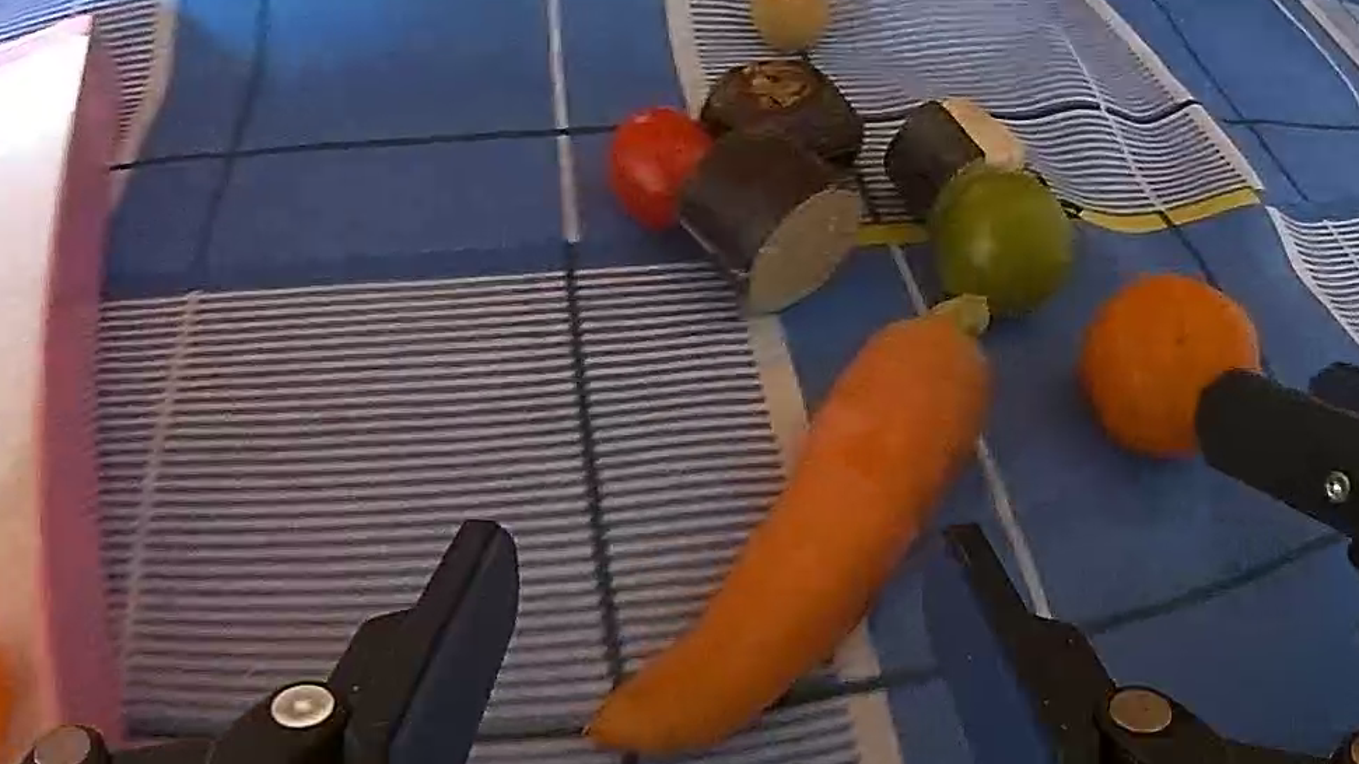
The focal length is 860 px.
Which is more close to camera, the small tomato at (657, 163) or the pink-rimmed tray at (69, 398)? pink-rimmed tray
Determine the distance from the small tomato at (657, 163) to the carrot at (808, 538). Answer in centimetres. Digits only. 9.6
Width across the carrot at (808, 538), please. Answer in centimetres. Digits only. 2.4
